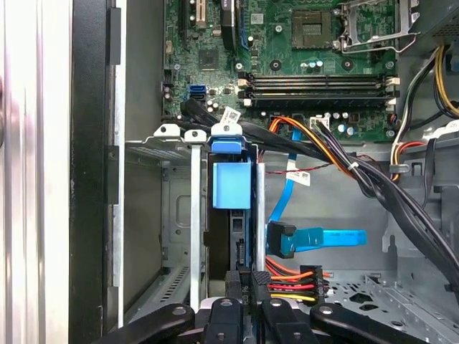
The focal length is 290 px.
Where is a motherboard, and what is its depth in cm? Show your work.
Pixel: (267, 59)
Edges: (164, 64), (396, 72)
Apparent size = sqrt((396 - 164)**2 + (72 - 64)**2) = 232 px
Actual size ~ 24.3 cm
Distance = focal length * actual size / apparent size = 290 * 24.3 / 232 = 30.4 cm
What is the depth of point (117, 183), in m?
0.15
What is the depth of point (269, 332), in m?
0.10
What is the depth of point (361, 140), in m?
0.30
